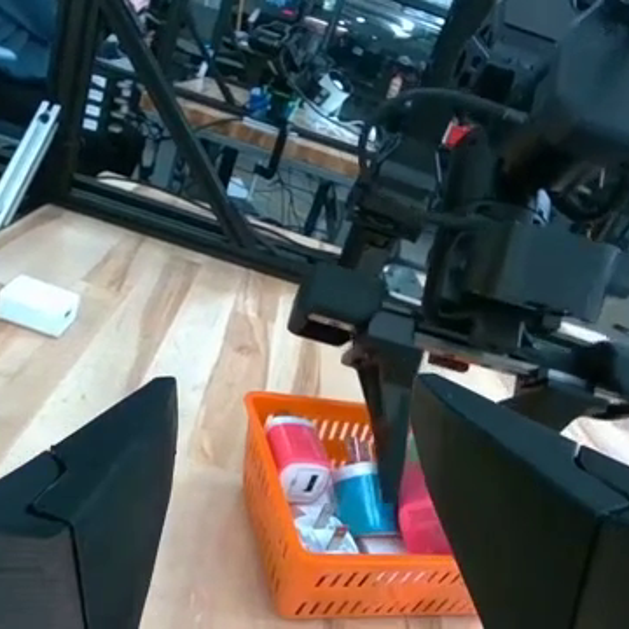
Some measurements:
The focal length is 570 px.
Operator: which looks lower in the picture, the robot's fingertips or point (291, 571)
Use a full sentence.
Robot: Point (291, 571) is lower in the picture.
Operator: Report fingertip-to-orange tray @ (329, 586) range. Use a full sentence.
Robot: Right now, the orange tray is 18 centimetres from the gripper tips.
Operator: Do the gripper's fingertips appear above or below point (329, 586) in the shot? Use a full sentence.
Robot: The gripper's fingertips appear above point (329, 586) in the shot.
